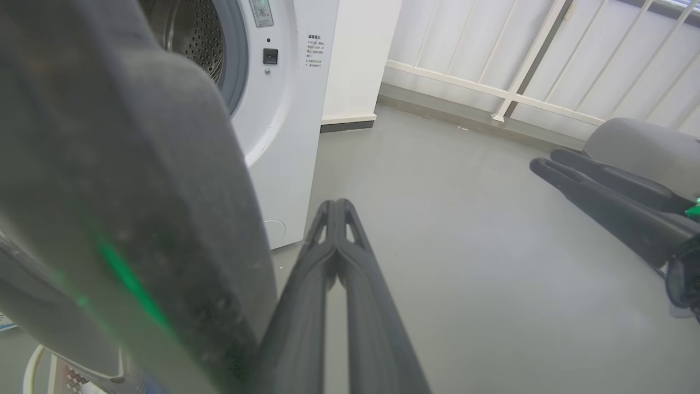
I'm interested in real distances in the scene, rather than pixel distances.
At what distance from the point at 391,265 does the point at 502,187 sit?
29.61 inches

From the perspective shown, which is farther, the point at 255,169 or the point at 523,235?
the point at 523,235

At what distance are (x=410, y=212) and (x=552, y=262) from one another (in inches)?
19.39

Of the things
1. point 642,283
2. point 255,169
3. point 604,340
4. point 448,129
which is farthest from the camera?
point 448,129

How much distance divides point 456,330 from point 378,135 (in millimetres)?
930

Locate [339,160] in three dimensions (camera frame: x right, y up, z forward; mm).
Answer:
(-33, 125, 1104)

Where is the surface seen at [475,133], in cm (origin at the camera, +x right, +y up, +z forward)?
(76.4, 34.1, 160.0)

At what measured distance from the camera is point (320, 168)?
1.03m

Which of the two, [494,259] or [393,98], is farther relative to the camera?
[393,98]

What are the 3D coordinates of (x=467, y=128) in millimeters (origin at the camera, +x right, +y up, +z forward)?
(740, 382, 1651)

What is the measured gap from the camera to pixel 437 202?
3.309 feet

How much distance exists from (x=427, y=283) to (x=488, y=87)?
1.40 meters

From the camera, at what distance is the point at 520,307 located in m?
0.71

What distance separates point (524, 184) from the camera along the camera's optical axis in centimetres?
124.7

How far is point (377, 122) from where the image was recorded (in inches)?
57.03

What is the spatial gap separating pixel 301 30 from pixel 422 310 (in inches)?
25.29

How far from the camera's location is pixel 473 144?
4.855ft

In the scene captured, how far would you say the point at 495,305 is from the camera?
2.321ft

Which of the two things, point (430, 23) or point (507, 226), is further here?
point (430, 23)

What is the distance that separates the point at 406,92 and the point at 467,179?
924 millimetres

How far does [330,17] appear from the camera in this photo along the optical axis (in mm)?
396

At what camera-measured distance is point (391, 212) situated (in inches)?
36.01

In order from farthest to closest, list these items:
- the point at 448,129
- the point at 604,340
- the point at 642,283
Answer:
the point at 448,129, the point at 642,283, the point at 604,340
